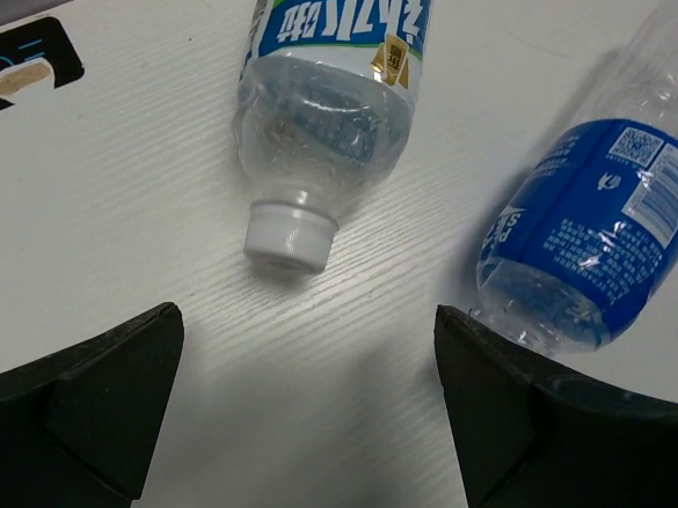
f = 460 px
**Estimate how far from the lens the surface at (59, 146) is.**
19.3 cm

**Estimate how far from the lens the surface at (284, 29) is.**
14.9 cm

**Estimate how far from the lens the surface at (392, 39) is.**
15.3 cm

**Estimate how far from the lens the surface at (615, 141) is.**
17.0 cm

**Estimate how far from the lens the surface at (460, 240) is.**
21.4 cm

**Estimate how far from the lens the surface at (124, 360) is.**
10.4 cm

